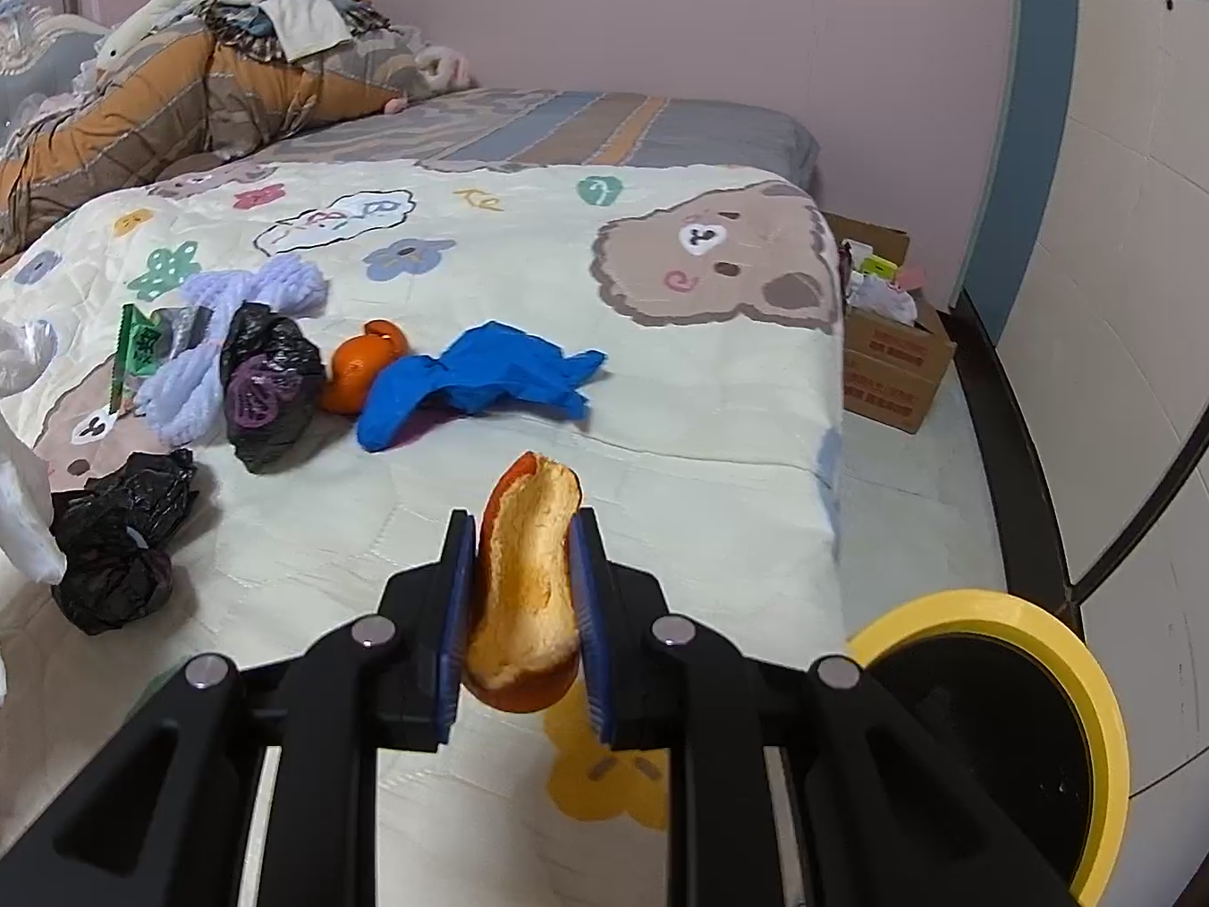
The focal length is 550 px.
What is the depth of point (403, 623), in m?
0.083
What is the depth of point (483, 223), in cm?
50.9
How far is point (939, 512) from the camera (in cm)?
89.6
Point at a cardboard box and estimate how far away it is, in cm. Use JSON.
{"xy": [888, 360], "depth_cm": 104.1}
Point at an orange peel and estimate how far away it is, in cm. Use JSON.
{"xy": [362, 369], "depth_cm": 30.0}
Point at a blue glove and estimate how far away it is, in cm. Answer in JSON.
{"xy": [476, 382], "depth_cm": 26.9}
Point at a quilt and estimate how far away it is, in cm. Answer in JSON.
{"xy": [699, 378], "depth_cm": 30.0}
